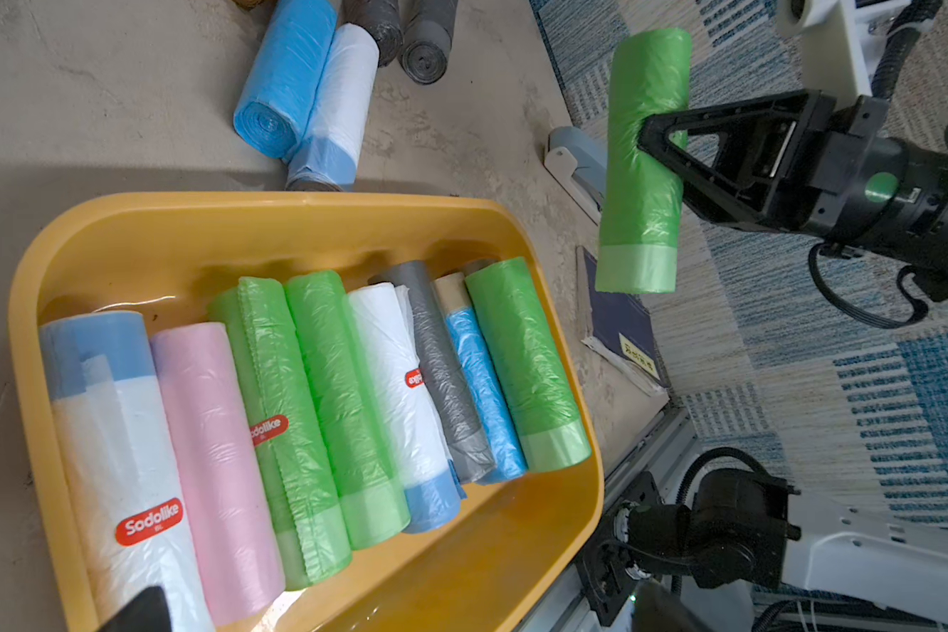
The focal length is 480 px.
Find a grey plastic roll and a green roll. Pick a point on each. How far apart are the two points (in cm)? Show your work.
Grey plastic roll: at (467, 441), depth ≈ 32.2 cm
Green roll: at (509, 311), depth ≈ 34.5 cm
Difference in the image plane ≈ 9.0 cm
Depth difference = 34.5 - 32.2 = 2.3 cm
Straight-line distance = sqrt(difference in the image plane^2 + depth difference^2) = sqrt(9.0^2 + 2.3^2) = 9.3 cm
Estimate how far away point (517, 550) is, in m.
0.332
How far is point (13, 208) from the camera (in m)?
0.230
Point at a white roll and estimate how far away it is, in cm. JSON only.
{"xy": [130, 509], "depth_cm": 18.9}
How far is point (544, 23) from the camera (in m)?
0.760
